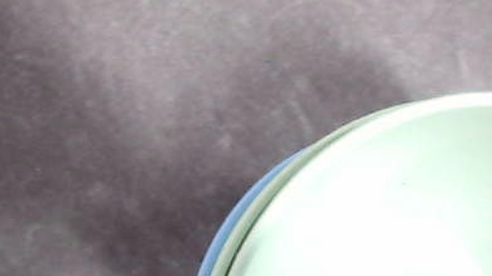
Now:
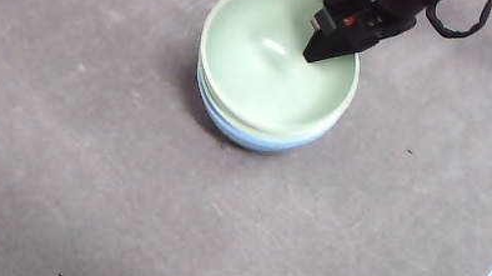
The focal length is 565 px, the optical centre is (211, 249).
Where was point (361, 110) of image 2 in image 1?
out of view
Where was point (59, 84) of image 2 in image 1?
out of view
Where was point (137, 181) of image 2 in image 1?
[115, 42]
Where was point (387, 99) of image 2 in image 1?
out of view
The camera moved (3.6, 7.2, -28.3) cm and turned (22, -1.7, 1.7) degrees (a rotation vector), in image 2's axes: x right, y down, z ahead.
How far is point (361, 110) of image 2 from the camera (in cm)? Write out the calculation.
Same point in image 1: out of view, so can't triangulate
Depth by eye: about 57.5 cm
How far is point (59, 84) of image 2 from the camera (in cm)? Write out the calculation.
Same point in image 1: out of view, so can't triangulate
Depth by eye: about 55.7 cm
